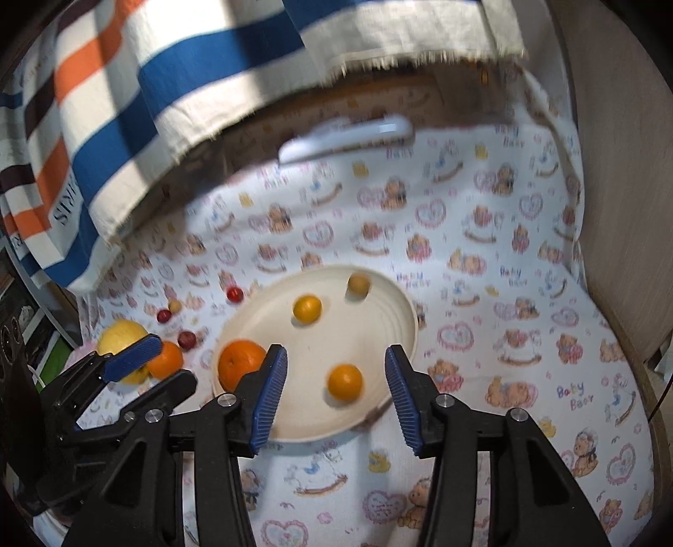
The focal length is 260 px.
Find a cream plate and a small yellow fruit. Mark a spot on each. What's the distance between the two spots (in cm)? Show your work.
Cream plate: at (353, 331), depth ≈ 24.0 cm
Small yellow fruit: at (307, 310), depth ≈ 25.2 cm
Offset in the image plane ≈ 4.9 cm
Depth offset = 25.2 − 24.0 = 1.2 cm
Straight-line distance = √(offset in the image plane² + depth offset²) = √(4.9² + 1.2²) = 5.0 cm
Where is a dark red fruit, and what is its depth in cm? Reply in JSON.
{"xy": [164, 316], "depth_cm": 35.3}
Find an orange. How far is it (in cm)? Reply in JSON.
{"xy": [242, 357], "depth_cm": 19.9}
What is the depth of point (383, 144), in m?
0.22
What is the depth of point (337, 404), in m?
0.19
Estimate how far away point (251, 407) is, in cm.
7.4
